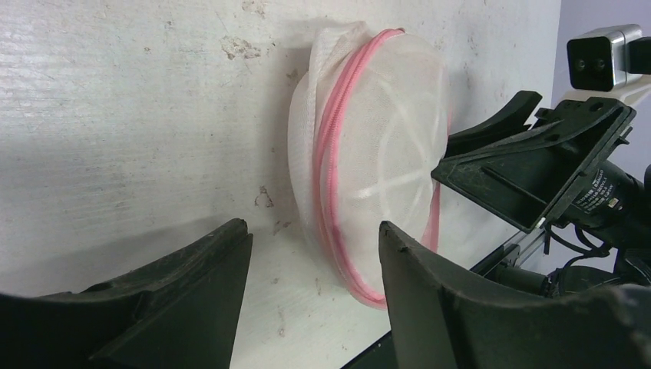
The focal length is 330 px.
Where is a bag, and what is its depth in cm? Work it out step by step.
Location: (369, 111)
Edge pixels: (352, 294), (377, 35)
Apparent size = √((377 − 352)² + (294 − 35)²) = 260 px
Actual size ≈ 13.8 cm
Distance = focal length × actual size / apparent size = 330 × 13.8 / 260 = 17.5 cm
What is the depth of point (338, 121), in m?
0.156
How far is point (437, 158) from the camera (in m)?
0.222
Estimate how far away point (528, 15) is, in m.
0.460
